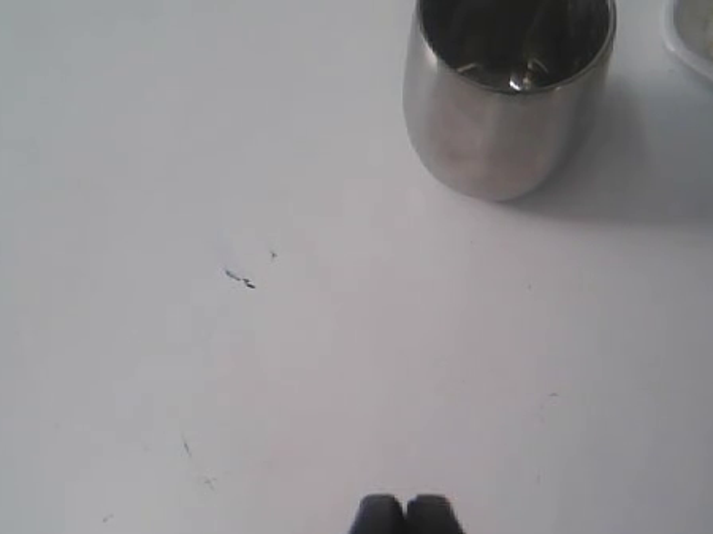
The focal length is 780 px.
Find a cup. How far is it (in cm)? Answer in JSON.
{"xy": [506, 75], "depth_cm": 32.5}
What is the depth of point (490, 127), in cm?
27.0
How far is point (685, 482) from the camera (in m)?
0.29
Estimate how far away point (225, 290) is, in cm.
31.3
